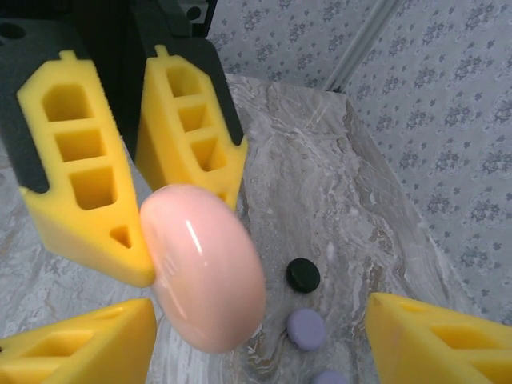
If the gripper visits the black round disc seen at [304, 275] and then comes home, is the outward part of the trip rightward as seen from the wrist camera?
yes
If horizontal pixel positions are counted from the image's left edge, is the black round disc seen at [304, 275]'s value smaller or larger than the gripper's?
larger
